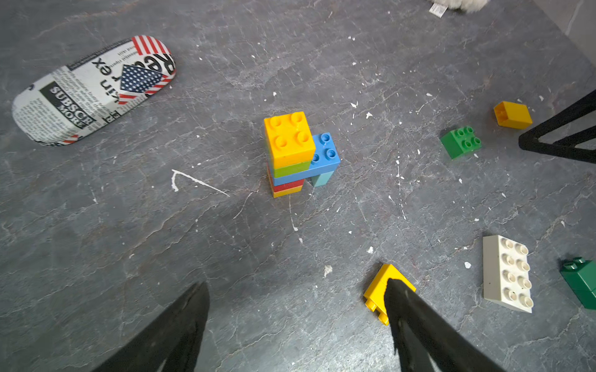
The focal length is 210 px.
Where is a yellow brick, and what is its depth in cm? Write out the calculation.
Position in the image: (290, 143)
Endpoints: (267, 144), (311, 135)
Size in the image = sqrt((311 - 267)^2 + (144 - 135)^2) = 45 px
True size ≈ 3.2 cm
Distance from the camera = focal length * true size / size in the image = 210 * 3.2 / 45 = 14.9 cm
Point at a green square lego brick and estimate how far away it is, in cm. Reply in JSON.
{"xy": [460, 141], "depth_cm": 26.8}
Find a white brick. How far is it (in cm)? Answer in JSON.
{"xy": [497, 245], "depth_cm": 22.4}
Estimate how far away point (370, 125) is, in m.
0.283
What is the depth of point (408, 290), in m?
0.083
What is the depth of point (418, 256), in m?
0.228
